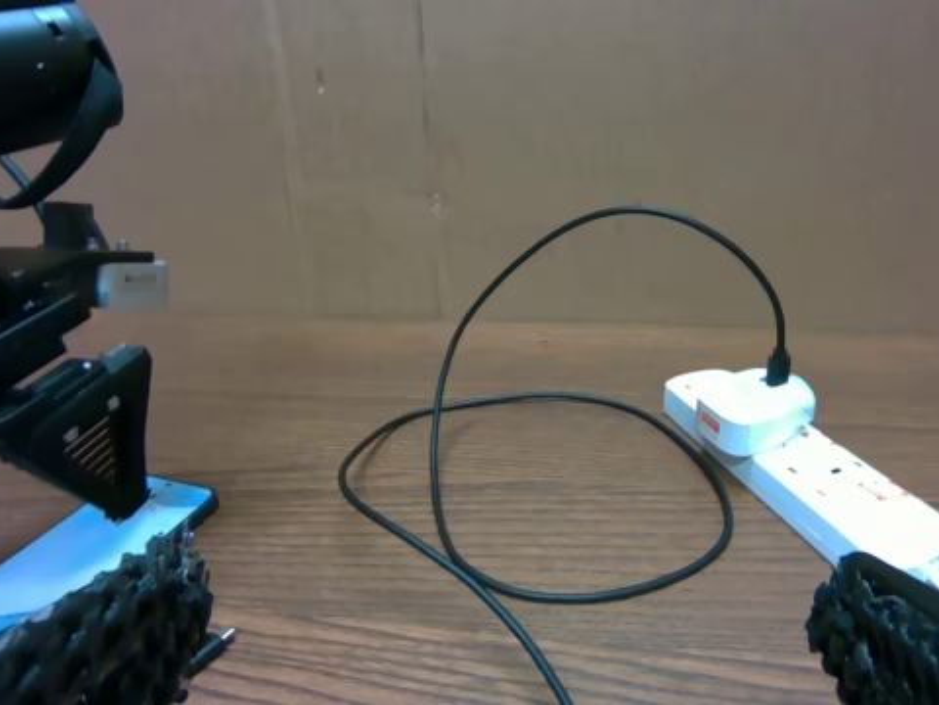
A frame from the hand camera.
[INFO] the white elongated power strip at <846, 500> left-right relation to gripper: right
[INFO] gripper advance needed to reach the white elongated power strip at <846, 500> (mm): 204
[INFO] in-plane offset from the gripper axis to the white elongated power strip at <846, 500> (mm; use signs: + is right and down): 170, 142
